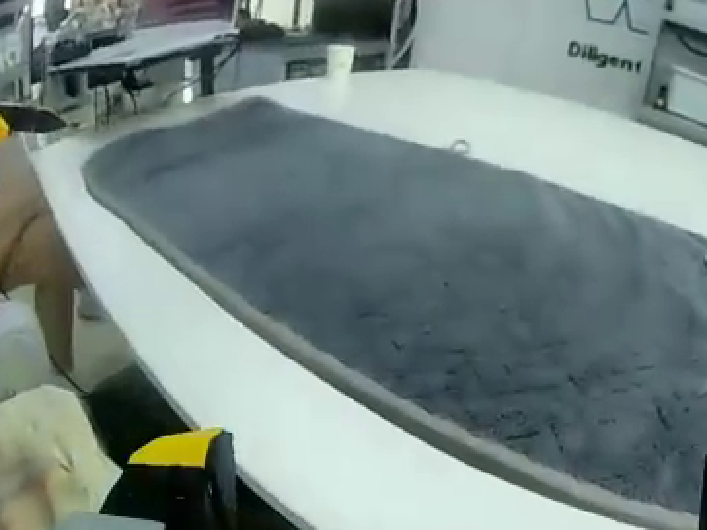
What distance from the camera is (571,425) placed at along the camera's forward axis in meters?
0.151

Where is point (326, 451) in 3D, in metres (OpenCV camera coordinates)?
(-0.014, 0.076, 0.158)

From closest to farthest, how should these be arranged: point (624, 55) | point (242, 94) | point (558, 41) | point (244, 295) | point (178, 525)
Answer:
point (178, 525)
point (244, 295)
point (242, 94)
point (624, 55)
point (558, 41)

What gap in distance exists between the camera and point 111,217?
1.075 ft

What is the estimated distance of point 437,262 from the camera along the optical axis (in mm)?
264

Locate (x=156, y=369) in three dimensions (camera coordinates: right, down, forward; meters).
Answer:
(-0.104, 0.052, 0.192)

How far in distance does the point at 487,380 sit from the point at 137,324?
195 millimetres

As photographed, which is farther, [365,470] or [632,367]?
[632,367]

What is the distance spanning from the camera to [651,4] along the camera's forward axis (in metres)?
1.655

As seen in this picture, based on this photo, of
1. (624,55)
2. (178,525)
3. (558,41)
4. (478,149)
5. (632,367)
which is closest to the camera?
(178,525)

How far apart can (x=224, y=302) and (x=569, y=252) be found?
0.240 meters

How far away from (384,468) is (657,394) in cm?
13.8

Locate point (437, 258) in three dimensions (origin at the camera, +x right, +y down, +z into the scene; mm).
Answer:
(55, -4, 267)

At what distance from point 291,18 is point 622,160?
177.79 inches

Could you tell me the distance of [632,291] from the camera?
0.231 metres

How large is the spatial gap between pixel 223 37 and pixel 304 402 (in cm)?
66.6

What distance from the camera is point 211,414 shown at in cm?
17.1

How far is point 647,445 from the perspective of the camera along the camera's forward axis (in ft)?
0.439

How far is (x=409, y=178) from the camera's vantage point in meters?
0.383

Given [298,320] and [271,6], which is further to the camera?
[271,6]

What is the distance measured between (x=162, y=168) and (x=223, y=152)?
71 mm

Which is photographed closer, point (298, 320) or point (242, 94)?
point (298, 320)

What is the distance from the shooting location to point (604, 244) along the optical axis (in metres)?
0.285
